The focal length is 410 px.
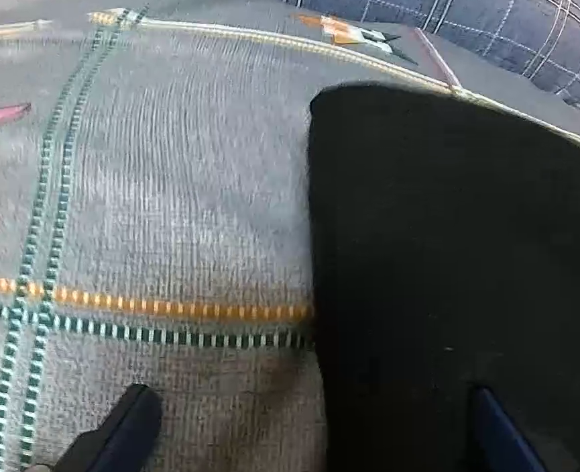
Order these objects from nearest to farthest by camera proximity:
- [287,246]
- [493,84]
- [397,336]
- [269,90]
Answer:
[397,336] < [287,246] < [269,90] < [493,84]

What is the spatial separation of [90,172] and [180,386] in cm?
9.4

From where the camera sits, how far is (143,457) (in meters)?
0.096

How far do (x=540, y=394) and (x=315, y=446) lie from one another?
8.8cm

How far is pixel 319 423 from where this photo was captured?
0.400 ft

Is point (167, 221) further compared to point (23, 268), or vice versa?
point (167, 221)

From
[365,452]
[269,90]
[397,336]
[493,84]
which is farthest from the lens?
[493,84]

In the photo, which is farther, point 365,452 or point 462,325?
point 462,325

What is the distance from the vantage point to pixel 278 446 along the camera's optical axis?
11.5cm

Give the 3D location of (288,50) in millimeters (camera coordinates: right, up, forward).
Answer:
(-2, 121, 250)

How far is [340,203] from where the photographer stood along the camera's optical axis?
16.6 cm

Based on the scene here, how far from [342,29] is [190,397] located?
30.7 cm

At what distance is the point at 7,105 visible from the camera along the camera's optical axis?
16.6 centimetres

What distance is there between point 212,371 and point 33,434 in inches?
2.46

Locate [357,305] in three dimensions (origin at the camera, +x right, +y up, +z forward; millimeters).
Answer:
(23, -24, 141)

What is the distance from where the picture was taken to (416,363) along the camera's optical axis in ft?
0.422

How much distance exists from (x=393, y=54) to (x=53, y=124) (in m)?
0.252

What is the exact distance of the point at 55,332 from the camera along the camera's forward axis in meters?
0.116

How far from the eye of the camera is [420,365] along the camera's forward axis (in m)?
0.128

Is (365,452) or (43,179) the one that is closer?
(365,452)

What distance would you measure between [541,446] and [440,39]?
0.416 m

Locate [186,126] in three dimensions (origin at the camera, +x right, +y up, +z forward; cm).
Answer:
(-4.8, 5.1, 18.2)

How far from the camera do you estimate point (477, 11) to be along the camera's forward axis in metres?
0.378
